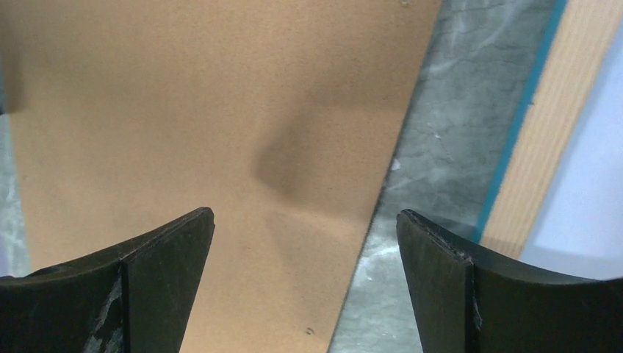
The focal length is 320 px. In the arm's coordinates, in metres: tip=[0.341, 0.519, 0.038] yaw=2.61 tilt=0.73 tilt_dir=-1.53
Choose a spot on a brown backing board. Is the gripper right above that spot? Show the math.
Brown backing board: at (591, 18)
Where the gripper would land: (324, 200)
Offset right in the picture ≈ 0.096 m
Offset up in the picture ≈ 0.079 m
Picture right, in the arm's axes = (cos(yaw), sin(yaw)) = (cos(2.61), sin(2.61)) = (-0.862, 0.507)
Picture up, in the arm's axes = (-sin(yaw), cos(yaw)) = (-0.507, -0.862)
Move = offset right × picture right + offset up × picture up = 0.096 × (-0.862, 0.507) + 0.079 × (-0.507, -0.862) = (-0.123, -0.019) m
Goal = tip + move = (0.341, 0.519) + (-0.123, -0.019) = (0.218, 0.500) m
Length of the move = √((-0.123)² + (-0.019)²) = 0.124 m
Lined up (within 0.02 m)? 0.124 ≥ 0.02, so no
